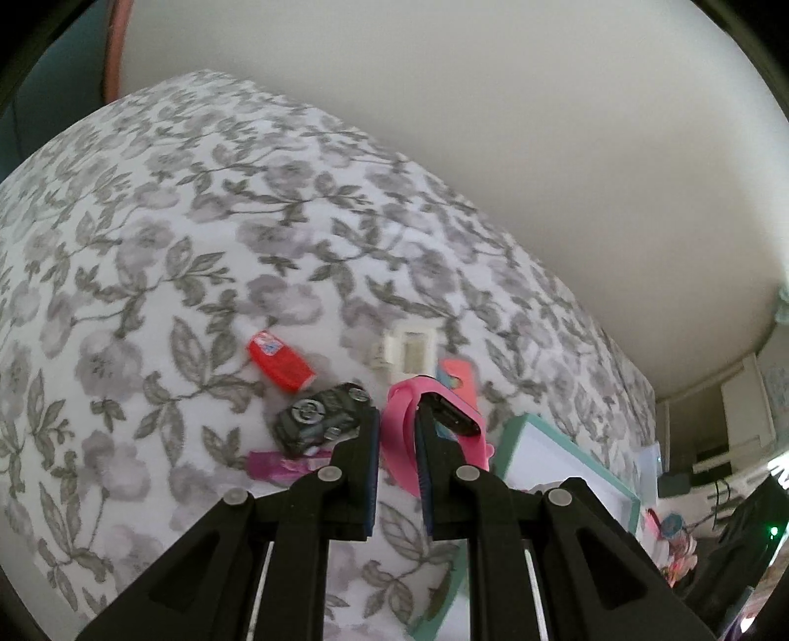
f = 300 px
The true width of the red tube is 2.8 centimeters.
Along the camera's viewing axis, the dark toy car is 18.4 centimeters out.
As the crow flies, the dark toy car at (321, 424) to the floral bedspread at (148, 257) is 22.1 centimeters.
